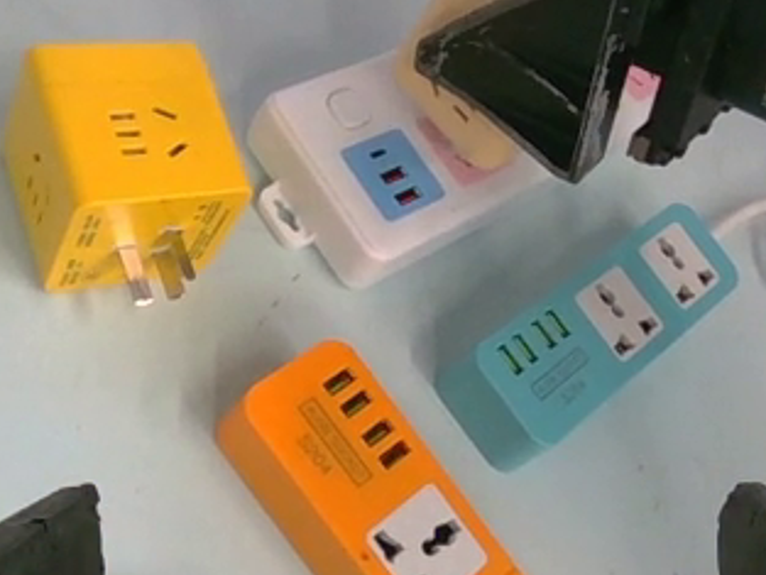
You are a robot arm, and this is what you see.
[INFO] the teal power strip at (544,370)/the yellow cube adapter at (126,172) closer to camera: The yellow cube adapter.
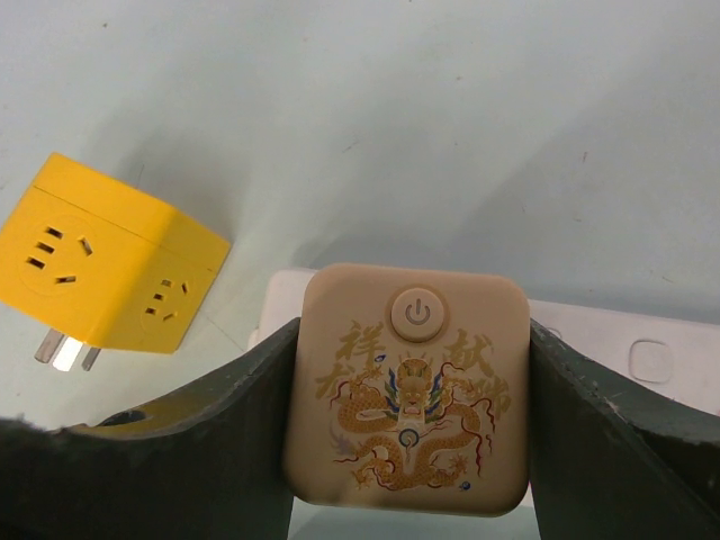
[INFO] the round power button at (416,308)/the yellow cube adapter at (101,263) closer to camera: The round power button.
